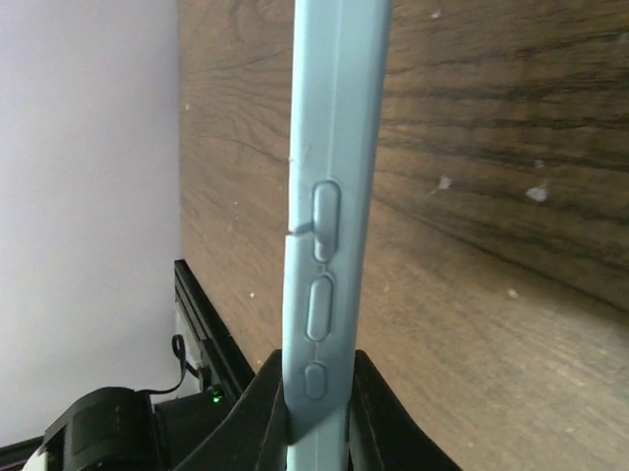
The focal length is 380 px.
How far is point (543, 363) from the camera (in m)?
0.107
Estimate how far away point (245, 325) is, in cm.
33.5
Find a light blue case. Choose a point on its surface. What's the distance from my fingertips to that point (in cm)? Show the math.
Where the fingertips would meet: at (318, 373), depth ≈ 9.5 cm
Light blue case: at (341, 34), depth ≈ 4.7 cm
Forward = object depth - fingertip depth = 4.7 - 9.5 = -4.8 cm
Right of the fingertips ≈ 0.2 cm
Down from the fingertips ≈ -5.9 cm
Distance = sqrt(forward^2 + right^2 + down^2) = sqrt((-4.8)^2 + 0.2^2 + (-5.9)^2) = 7.6 cm
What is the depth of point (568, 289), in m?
0.100
